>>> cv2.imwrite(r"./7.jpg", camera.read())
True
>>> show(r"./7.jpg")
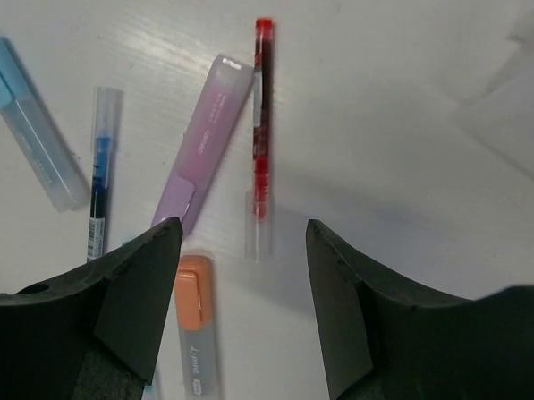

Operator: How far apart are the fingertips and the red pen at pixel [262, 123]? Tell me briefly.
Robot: 74 mm, roughly.
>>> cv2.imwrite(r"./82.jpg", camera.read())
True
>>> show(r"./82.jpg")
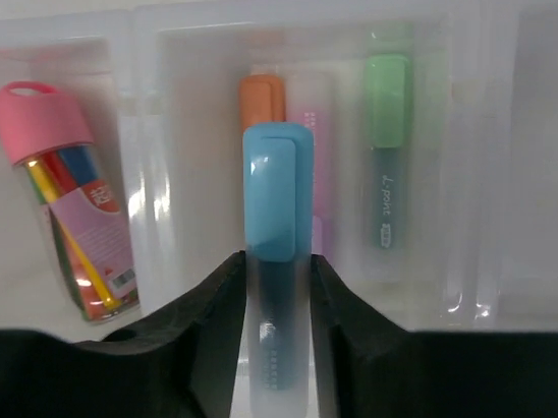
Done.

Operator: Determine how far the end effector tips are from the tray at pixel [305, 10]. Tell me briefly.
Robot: Looks like 91 mm.
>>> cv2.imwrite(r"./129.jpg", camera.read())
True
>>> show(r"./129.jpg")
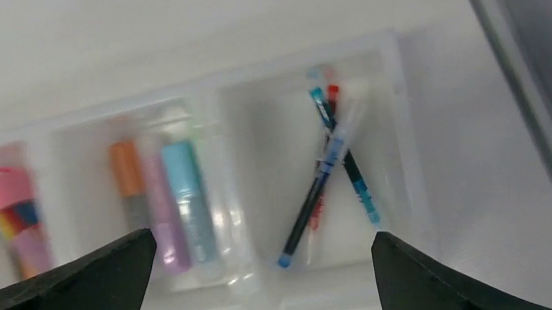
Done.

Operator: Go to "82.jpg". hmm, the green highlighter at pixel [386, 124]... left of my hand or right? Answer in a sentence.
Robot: Pretty sure it's right.
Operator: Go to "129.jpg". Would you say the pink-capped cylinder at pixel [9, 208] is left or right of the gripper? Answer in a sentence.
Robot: The answer is left.
